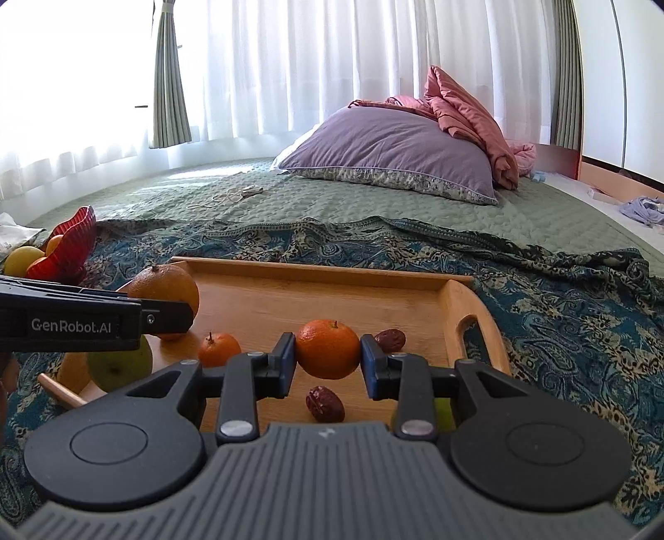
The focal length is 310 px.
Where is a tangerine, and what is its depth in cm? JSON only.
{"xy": [327, 349], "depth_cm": 12.6}
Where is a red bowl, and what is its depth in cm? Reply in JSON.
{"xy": [76, 241], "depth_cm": 35.0}
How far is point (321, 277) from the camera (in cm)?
34.7
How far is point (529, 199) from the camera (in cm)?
75.3
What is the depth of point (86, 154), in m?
1.032
